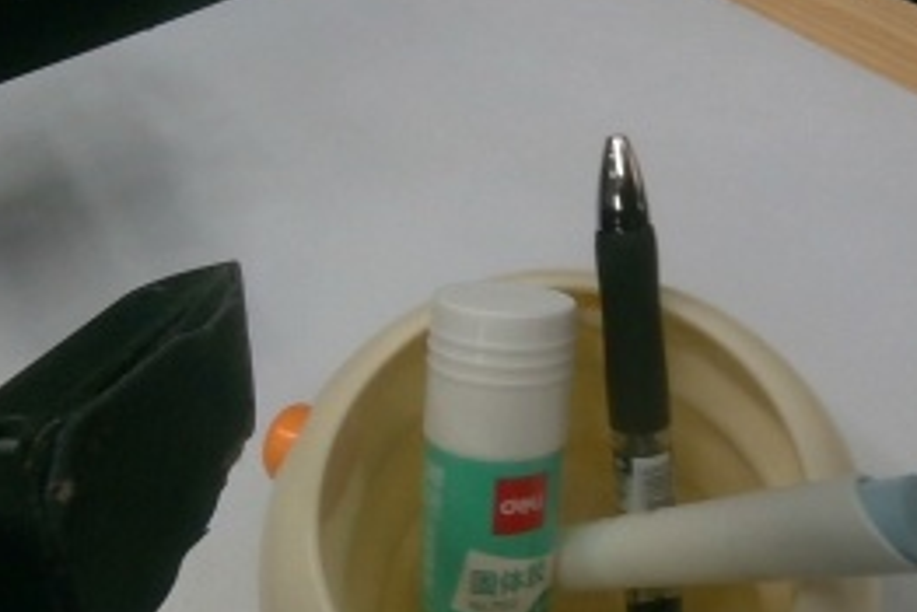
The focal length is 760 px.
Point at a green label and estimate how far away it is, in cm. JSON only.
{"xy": [488, 533], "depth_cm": 11.9}
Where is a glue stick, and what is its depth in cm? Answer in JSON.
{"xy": [498, 351], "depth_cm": 11.6}
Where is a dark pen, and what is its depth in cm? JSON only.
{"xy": [624, 236], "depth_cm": 10.3}
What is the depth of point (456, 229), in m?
0.30
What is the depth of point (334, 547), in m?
0.12
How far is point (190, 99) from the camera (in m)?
0.37
